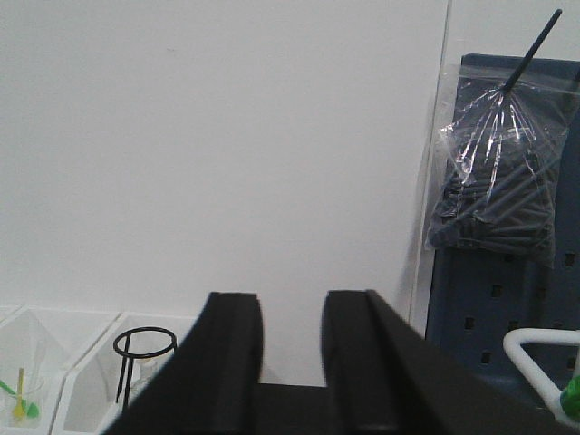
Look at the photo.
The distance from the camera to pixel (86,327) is 74 cm.
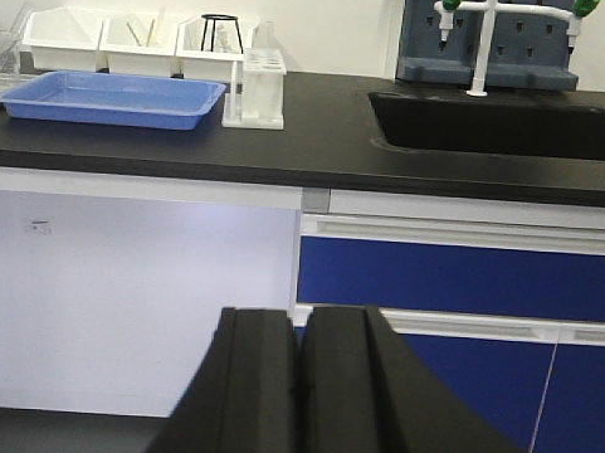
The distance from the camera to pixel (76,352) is 140 cm.
